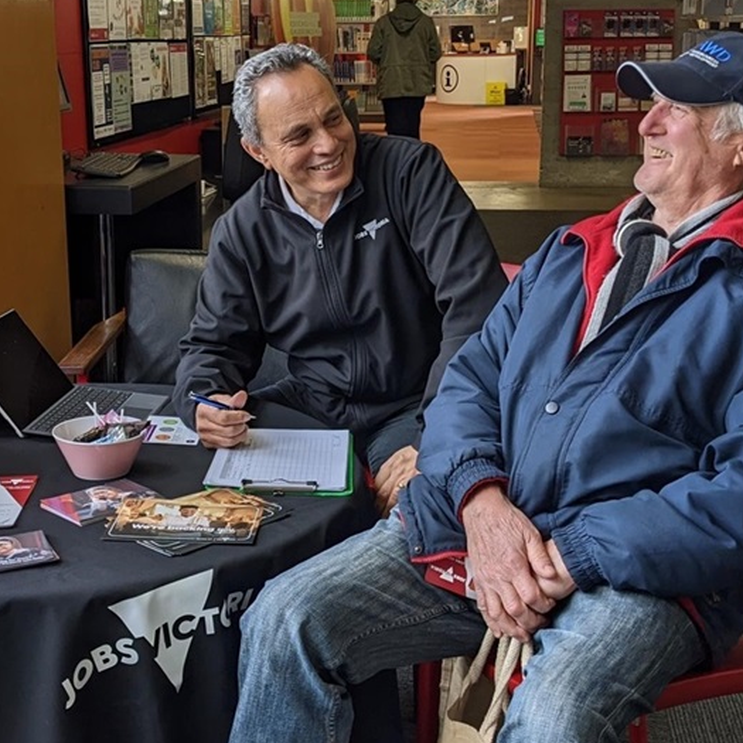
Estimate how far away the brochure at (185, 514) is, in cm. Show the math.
Edges: (111, 517), (264, 517)
True size ≈ 21.4 cm
Size in the image = 264 − 111 = 153 px
Focal length ≈ 1230 px
Depth = focal length × true size ÷ size in the image = 1230 × 21.4 ÷ 153 = 172.0 cm
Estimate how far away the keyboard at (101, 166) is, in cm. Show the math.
Edges: (69, 163), (141, 162)
True size ≈ 23.7 cm
Size in the image = √((141 − 69)² + (163 − 162)²) = 72 px
Depth = focal length × true size ÷ size in the image = 1230 × 23.7 ÷ 72 = 404.9 cm
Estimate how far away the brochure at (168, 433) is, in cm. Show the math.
Edges: (147, 433), (198, 438)
True size ≈ 8.9 cm
Size in the image = √((198 − 147)² + (438 − 433)²) = 51 px
Depth = focal length × true size ÷ size in the image = 1230 × 8.9 ÷ 51 = 214.6 cm
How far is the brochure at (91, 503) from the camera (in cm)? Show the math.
Edges: (55, 515), (151, 490)
True size ≈ 14.5 cm
Size in the image = √((151 − 55)² + (515 − 490)²) = 99 px
Depth = focal length × true size ÷ size in the image = 1230 × 14.5 ÷ 99 = 180.2 cm
